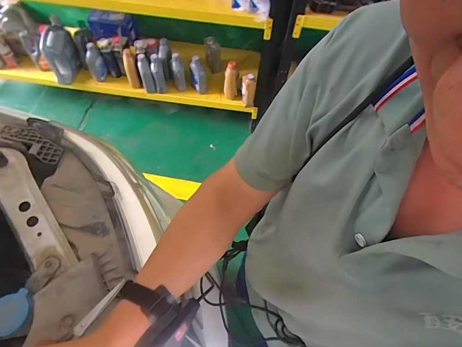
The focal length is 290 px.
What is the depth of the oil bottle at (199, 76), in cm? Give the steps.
Opposite edges: (195, 54), (202, 93)
Real span ≈ 23.0 cm
Apparent span = √((202 - 195)² + (93 - 54)²) = 40 px
Distance = focal length · real span / apparent span = 290 · 23.0 / 40 = 166.8 cm
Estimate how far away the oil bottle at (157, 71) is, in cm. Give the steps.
Opposite edges: (153, 53), (162, 93)
Real span ≈ 24.0 cm
Apparent span = √((162 - 153)² + (93 - 53)²) = 41 px
Distance = focal length · real span / apparent span = 290 · 24.0 / 41 = 169.8 cm
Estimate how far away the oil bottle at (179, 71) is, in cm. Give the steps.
Opposite edges: (176, 52), (181, 91)
Real span ≈ 23.9 cm
Apparent span = √((181 - 176)² + (91 - 52)²) = 39 px
Distance = focal length · real span / apparent span = 290 · 23.9 / 39 = 177.7 cm
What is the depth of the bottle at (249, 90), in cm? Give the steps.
Opposite edges: (249, 73), (247, 107)
Real span ≈ 19.3 cm
Apparent span = √((249 - 247)² + (107 - 73)²) = 34 px
Distance = focal length · real span / apparent span = 290 · 19.3 / 34 = 164.6 cm
